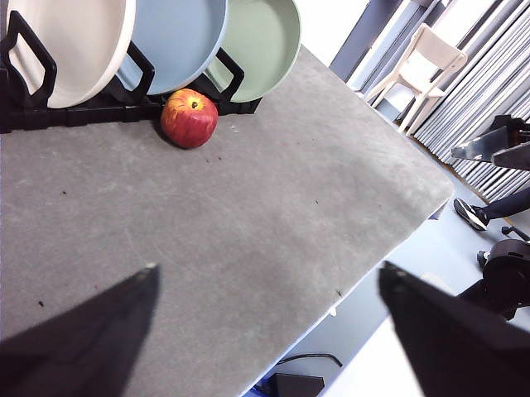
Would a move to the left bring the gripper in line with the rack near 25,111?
yep
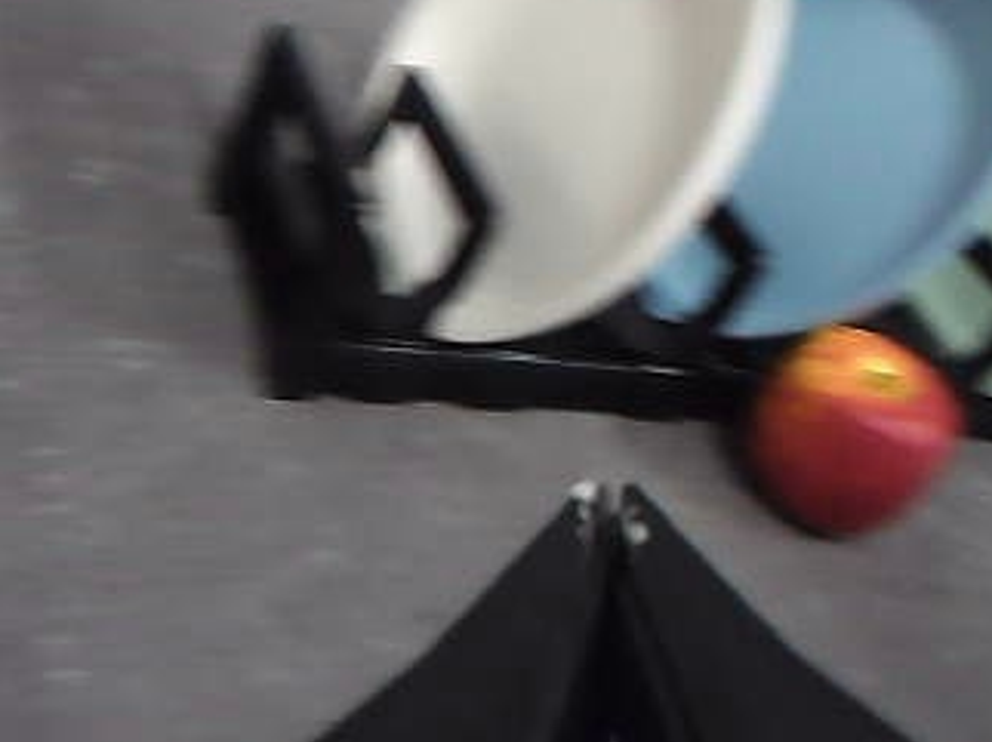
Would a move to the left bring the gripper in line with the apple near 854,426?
nope
